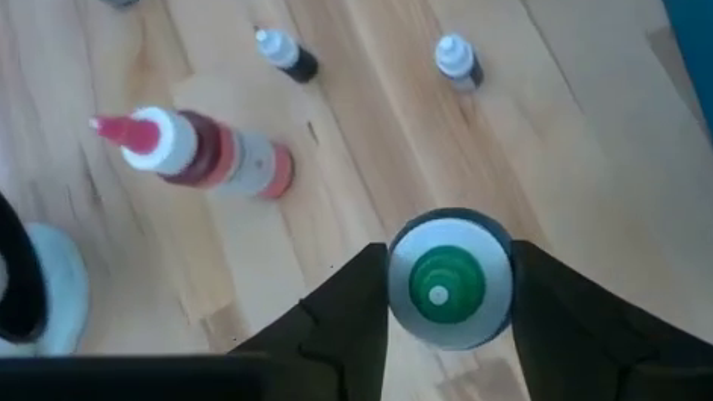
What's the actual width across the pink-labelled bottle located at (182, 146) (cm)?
3 cm
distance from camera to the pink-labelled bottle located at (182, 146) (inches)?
8 in
